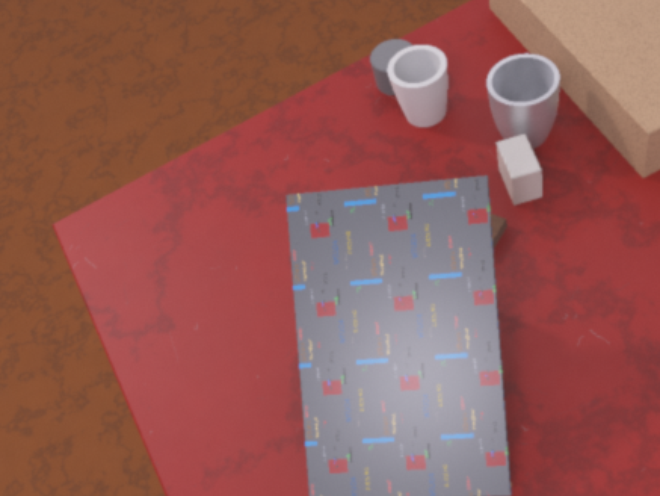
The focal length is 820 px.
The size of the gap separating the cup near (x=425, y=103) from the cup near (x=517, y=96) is 3.9 centimetres.
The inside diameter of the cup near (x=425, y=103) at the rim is 3.9 centimetres.
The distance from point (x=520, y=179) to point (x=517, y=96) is 9.4 centimetres.
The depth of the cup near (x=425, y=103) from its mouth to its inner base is 5.0 centimetres.
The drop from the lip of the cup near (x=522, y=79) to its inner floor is 5.4 centimetres.
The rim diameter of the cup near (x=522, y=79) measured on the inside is 4.8 centimetres.
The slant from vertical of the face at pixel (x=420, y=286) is 58 deg.
